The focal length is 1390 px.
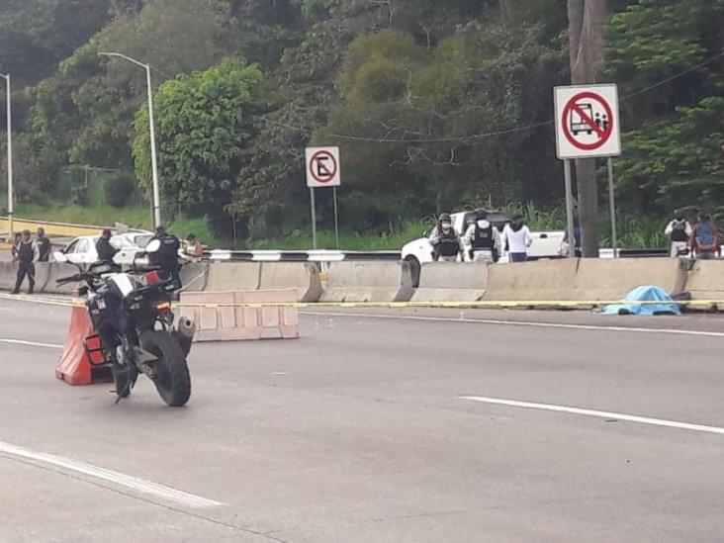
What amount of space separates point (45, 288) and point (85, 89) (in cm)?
3858

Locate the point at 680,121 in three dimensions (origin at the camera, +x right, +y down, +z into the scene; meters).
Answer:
(9.07, -4.28, 39.44)

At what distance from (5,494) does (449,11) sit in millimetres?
46890

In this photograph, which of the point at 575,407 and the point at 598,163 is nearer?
the point at 575,407

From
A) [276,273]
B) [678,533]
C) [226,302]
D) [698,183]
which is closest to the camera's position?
[678,533]

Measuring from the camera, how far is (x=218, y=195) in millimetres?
58062

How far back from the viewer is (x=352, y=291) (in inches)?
1058

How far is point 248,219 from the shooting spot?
190 ft

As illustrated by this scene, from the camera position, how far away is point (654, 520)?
747cm

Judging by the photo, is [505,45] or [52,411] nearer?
[52,411]

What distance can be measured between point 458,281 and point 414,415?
530 inches

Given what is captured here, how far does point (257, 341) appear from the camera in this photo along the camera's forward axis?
63.5 ft

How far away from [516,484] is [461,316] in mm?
14004

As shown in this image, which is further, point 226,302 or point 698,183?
point 698,183

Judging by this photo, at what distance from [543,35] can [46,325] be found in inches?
1036

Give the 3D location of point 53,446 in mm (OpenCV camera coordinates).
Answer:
(-2354, 1337, 10594)

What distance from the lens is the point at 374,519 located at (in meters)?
7.67

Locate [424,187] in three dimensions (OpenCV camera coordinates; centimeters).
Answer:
(230, -308, 5081)

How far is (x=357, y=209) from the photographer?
2115 inches

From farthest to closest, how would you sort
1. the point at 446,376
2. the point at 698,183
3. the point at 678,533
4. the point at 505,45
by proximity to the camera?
1. the point at 505,45
2. the point at 698,183
3. the point at 446,376
4. the point at 678,533

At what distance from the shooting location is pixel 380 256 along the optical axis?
44469 mm

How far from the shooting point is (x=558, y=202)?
152 ft

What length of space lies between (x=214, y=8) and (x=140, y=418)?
59.2 m
